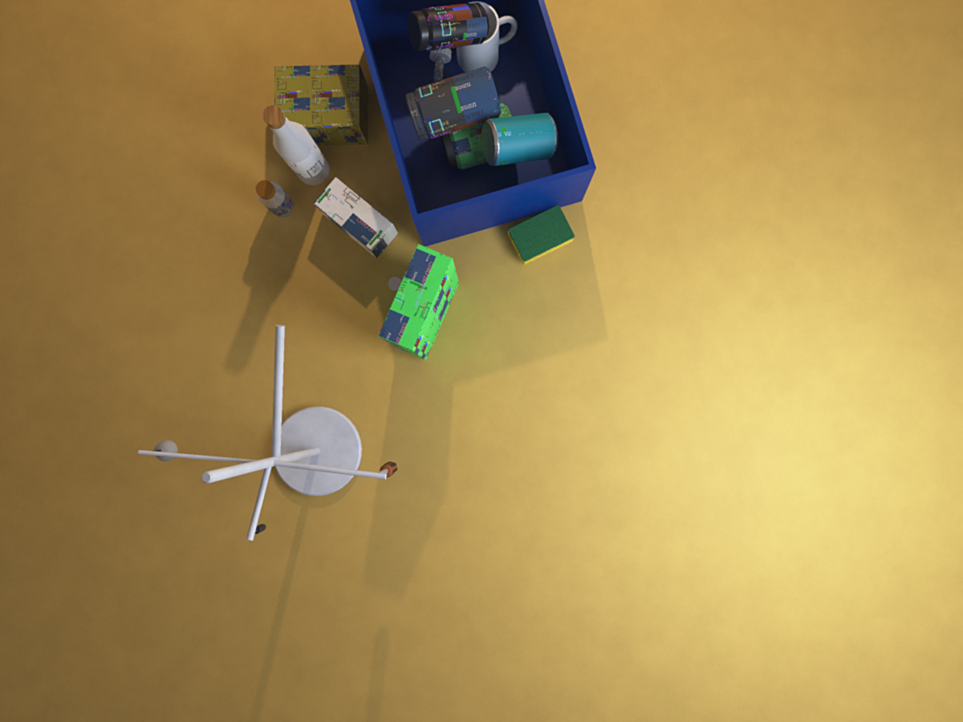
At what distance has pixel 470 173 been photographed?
4.051ft

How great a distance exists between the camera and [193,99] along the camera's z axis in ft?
4.123

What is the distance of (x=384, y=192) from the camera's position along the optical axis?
1.238 meters

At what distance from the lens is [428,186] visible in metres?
1.234

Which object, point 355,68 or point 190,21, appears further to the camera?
point 190,21

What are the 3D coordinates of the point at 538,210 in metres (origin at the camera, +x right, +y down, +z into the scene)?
(0.101, -0.269, 1.207)

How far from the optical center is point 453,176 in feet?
4.051

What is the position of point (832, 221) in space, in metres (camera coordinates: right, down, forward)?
(0.636, -0.252, 1.220)

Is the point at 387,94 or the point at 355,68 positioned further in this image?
the point at 387,94

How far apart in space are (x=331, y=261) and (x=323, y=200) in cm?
11.5

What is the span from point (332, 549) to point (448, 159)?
0.714m

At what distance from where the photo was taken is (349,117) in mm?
1167

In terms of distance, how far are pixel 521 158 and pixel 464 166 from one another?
121 millimetres

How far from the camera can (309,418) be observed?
119.7cm

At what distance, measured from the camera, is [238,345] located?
1.222 meters

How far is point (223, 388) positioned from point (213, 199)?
1.148 ft
